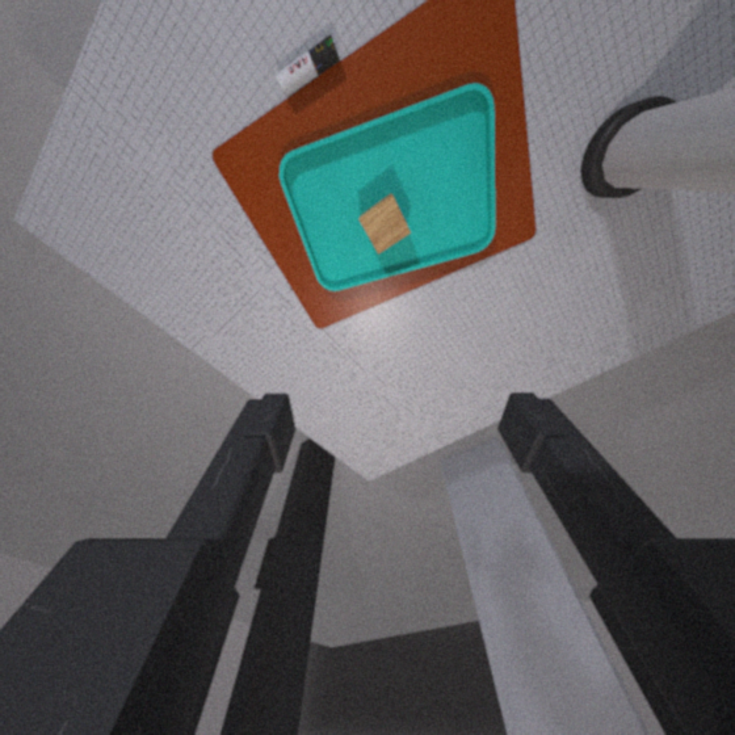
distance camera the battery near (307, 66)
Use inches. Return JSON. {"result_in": 10.5}
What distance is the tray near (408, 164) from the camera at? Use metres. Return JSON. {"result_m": 0.322}
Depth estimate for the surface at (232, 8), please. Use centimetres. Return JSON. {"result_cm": 26.0}
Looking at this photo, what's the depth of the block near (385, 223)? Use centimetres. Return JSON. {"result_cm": 31.7}
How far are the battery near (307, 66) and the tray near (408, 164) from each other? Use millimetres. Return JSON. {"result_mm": 135}
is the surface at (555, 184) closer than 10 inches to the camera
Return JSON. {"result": false}
